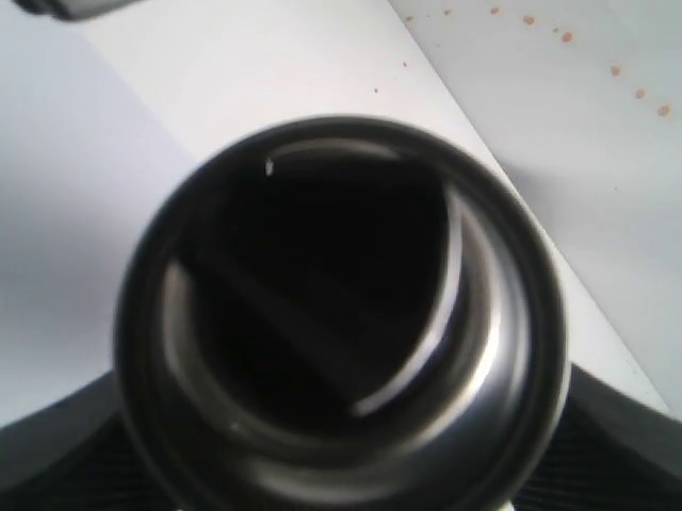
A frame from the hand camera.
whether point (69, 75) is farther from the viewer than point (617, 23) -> no
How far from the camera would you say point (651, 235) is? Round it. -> 44 cm
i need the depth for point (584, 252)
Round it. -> 49 cm
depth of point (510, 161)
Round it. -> 46 cm
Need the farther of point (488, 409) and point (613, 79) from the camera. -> point (613, 79)
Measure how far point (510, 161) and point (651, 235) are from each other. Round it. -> 13 cm
